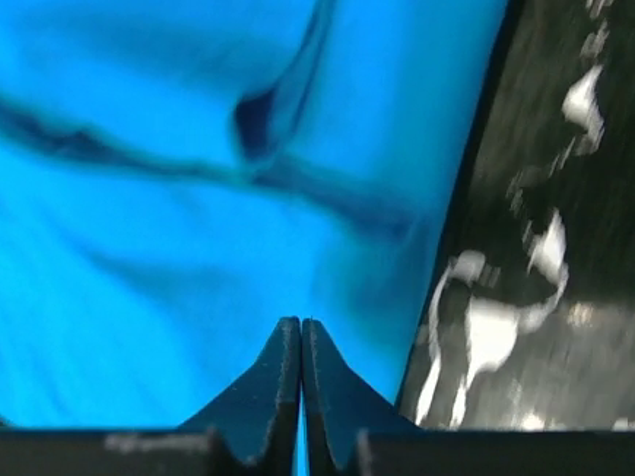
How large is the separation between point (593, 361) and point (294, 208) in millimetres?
82

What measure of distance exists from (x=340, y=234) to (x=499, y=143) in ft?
0.14

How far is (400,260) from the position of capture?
147 millimetres

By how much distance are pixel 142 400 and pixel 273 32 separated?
150 millimetres

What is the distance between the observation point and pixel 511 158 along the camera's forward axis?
127 mm

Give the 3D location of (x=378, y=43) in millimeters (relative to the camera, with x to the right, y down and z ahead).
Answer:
(13, -42, 125)

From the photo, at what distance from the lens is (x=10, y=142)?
190 mm

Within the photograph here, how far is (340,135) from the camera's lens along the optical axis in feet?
0.45

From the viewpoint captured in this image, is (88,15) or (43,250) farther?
(43,250)

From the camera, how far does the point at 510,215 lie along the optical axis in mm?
132

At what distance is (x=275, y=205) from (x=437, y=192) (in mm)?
42

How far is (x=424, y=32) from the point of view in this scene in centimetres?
12.0

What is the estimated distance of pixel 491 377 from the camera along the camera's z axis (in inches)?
6.02

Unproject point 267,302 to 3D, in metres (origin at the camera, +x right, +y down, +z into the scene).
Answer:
(-0.015, 0.019, 0.168)

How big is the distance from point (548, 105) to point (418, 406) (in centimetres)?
9.5

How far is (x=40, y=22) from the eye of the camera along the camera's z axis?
16.9cm

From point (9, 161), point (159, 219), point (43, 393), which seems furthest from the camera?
point (43, 393)

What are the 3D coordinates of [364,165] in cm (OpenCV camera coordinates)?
(1.1, -1.7, 13.8)

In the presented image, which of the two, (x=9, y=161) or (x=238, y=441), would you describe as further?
(x=9, y=161)

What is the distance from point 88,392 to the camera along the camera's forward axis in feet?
0.79

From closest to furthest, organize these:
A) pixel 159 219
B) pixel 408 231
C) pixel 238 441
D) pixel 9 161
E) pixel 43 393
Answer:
pixel 238 441 < pixel 408 231 < pixel 159 219 < pixel 9 161 < pixel 43 393

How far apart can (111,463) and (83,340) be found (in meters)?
0.21

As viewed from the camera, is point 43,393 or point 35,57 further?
point 43,393
